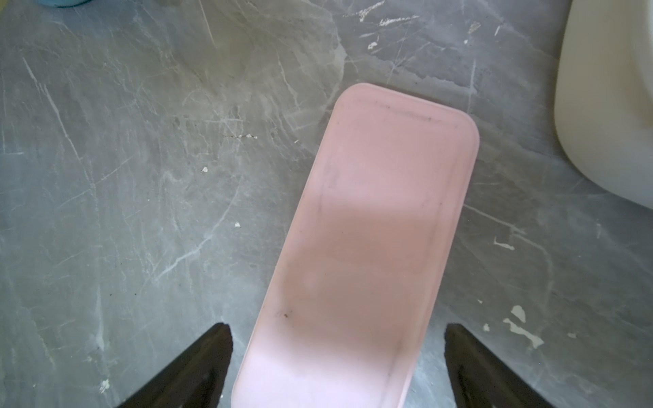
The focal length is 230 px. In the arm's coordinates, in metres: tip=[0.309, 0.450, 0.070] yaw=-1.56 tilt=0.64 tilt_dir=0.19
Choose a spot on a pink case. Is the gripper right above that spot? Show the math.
Pink case: pixel (336, 340)
Where the gripper would land: (344, 299)
Offset right in the image: about -0.005 m
Offset up in the image: about -0.025 m
Image right, in the arm's axes = (cos(yaw), sin(yaw)) = (cos(-1.56), sin(-1.56)) = (0.011, -1.000)
Image up, in the arm's axes = (-sin(yaw), cos(yaw)) = (1.000, 0.011)
Move = offset right * image right + offset up * image up = -0.005 * (0.011, -1.000) + (-0.025) * (1.000, 0.011) = (-0.025, 0.005) m
Target = tip + move = (0.309, 0.450) + (-0.025, 0.005) = (0.284, 0.455) m
Distance to move = sqrt((-0.025)^2 + 0.005^2) = 0.025 m
Lined up (within 0.02 m)? 0.025 >= 0.02, so no
